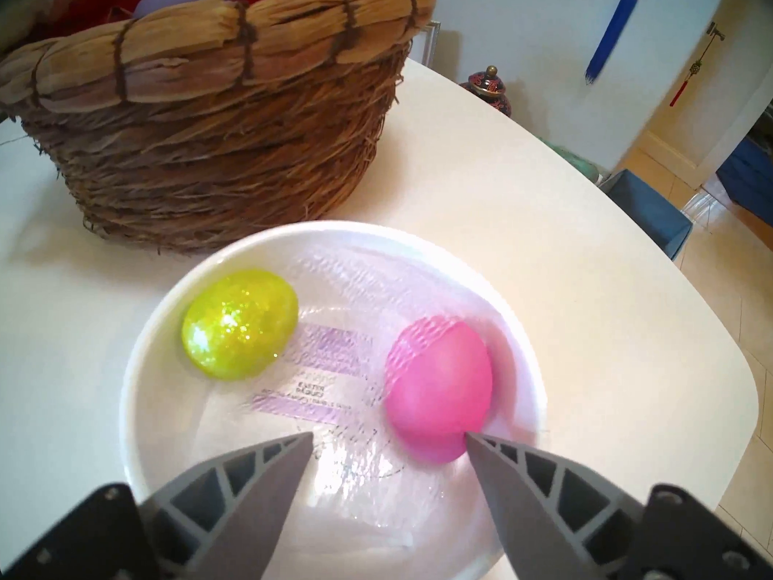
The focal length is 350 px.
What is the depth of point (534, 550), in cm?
7.2
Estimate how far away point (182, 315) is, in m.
0.119
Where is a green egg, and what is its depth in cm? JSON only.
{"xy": [239, 332], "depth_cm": 11.5}
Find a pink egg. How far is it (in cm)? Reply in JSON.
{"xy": [440, 387], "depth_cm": 12.3}
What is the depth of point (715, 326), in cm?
22.7
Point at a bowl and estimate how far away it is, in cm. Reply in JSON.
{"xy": [133, 402], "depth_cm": 9.9}
